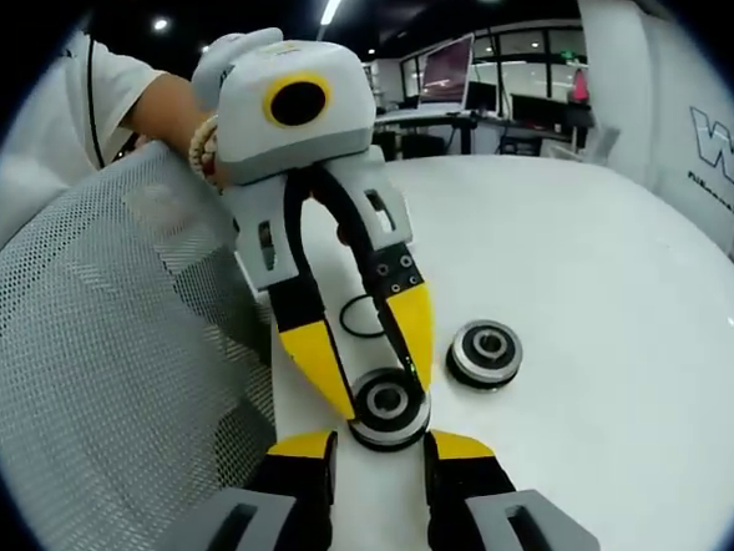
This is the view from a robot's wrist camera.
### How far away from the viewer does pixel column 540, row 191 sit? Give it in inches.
14.7

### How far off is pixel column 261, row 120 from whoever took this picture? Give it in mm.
92

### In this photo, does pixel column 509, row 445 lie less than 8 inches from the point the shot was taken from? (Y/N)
Y

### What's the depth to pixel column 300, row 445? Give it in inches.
3.3

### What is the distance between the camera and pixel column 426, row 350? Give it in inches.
4.3

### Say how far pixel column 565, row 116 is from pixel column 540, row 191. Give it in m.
2.204

